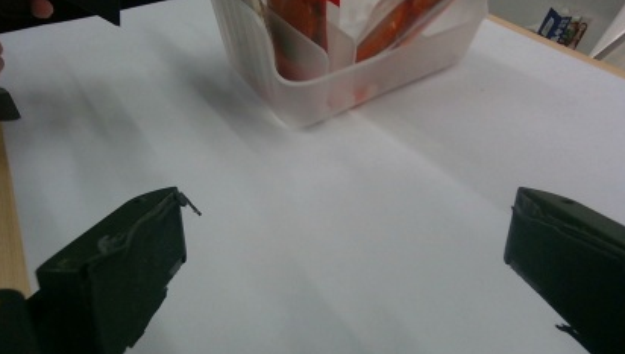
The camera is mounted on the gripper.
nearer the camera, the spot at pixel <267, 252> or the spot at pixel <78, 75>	the spot at pixel <267, 252>
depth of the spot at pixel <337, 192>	23.3 cm
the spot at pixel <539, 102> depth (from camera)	29.8 cm
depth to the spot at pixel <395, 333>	17.3 cm
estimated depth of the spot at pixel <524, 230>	7.9 cm
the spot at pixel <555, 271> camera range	7.2 cm
